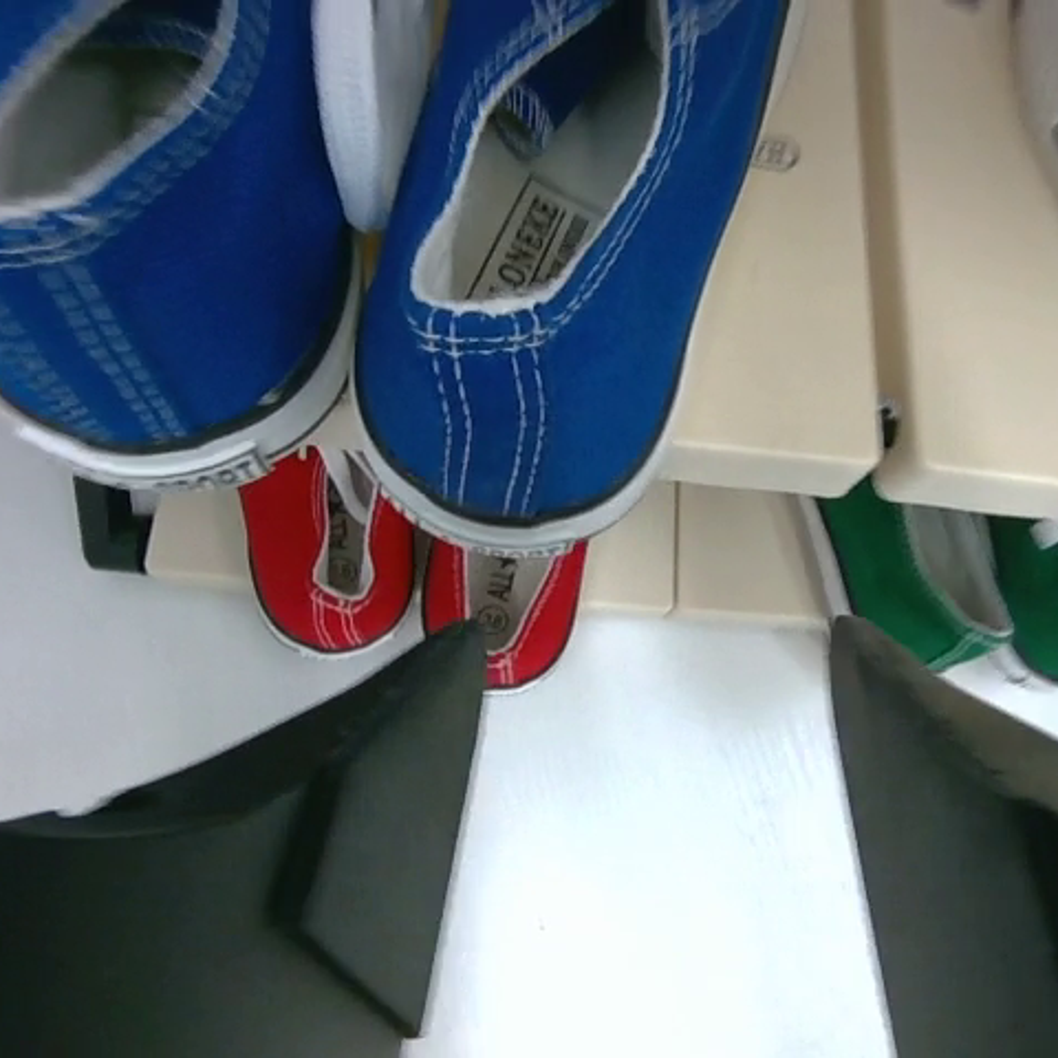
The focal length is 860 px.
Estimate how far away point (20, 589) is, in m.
0.37
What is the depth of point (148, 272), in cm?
11.9
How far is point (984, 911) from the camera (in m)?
0.07
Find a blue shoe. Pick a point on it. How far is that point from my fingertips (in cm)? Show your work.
Where the fingertips would meet: pixel (653, 641), depth ≈ 14.9 cm
Blue shoe: pixel (536, 351), depth ≈ 12.5 cm
Forward = object depth − fingertip depth = 12.5 − 14.9 = -2.4 cm
Right of the fingertips ≈ -1.7 cm
Down from the fingertips ≈ -4.5 cm
Straight-line distance = √(forward² + right² + down²) = √((-2.4)² + (-1.7)² + (-4.5)²) = 5.4 cm
